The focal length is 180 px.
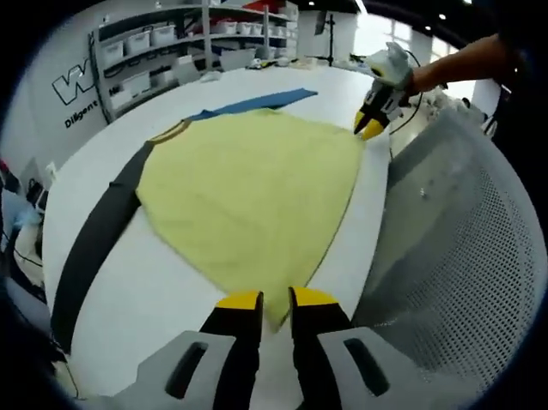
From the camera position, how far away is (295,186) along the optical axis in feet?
0.766

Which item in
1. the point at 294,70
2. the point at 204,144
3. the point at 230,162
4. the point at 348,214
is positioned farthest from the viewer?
the point at 294,70

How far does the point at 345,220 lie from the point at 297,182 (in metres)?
0.082

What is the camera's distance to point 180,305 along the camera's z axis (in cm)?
13.5

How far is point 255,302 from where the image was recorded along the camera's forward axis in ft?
0.296

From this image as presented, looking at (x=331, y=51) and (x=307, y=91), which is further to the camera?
(x=331, y=51)

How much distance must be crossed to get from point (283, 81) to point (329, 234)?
780 millimetres

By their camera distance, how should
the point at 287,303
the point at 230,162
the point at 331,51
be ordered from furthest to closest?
the point at 331,51
the point at 230,162
the point at 287,303

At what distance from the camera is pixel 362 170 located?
10.22 inches

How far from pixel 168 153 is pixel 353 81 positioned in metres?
1.090

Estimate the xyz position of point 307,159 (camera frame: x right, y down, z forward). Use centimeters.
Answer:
(5.1, -7.0, 27.3)

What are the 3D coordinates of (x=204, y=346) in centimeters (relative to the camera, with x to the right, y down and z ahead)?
(-2.7, 5.4, 5.0)

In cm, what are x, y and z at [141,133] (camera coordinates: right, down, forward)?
(-39.3, -21.1, 40.3)

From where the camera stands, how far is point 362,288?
0.146 meters

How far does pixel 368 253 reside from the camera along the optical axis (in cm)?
17.0

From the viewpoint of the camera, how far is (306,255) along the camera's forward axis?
0.562 feet

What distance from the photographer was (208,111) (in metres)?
0.421

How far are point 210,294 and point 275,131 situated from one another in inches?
11.82

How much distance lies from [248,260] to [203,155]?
203 mm

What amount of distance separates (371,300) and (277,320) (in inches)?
3.50

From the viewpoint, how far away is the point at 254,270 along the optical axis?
6.33 inches

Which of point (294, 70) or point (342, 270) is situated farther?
point (294, 70)

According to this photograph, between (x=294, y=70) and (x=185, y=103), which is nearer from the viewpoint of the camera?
(x=185, y=103)
